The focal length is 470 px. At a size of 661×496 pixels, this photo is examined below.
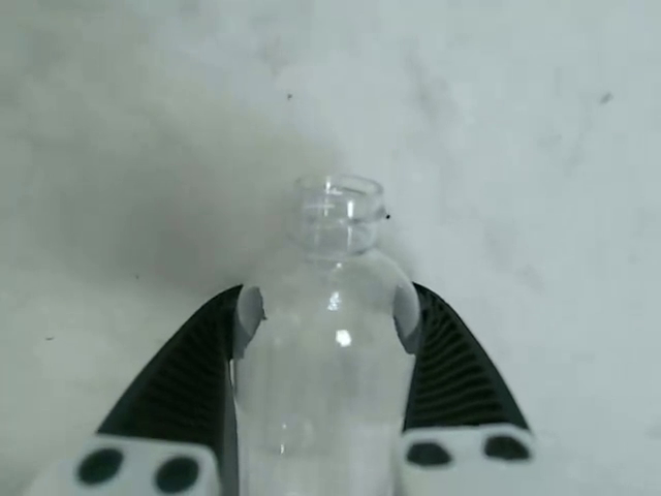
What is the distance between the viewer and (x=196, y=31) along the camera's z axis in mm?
106

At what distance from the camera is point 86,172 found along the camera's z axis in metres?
0.12

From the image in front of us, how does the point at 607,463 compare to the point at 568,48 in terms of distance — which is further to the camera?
the point at 607,463

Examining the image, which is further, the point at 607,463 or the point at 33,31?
the point at 607,463

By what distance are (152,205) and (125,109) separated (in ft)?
0.08

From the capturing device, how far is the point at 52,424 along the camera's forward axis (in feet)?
0.55

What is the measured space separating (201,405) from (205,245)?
5.0 cm

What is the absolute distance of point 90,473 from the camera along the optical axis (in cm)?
7.3

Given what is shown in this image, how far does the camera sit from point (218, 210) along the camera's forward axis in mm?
126

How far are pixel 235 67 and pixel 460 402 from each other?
0.09 m

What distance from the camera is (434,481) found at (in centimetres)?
7.4

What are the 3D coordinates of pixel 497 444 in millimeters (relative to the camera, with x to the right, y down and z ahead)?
(29, 34, 79)

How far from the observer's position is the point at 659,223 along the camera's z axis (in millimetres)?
119

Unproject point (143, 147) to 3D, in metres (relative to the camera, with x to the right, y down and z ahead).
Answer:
(-0.046, -0.024, 0.119)

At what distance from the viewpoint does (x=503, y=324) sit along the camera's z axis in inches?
5.37

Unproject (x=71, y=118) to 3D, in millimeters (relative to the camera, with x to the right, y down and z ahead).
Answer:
(-63, -31, 117)

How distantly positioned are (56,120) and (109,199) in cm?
2.3

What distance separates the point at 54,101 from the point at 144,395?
75mm

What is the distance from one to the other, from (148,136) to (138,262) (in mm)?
38

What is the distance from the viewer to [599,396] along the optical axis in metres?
0.15
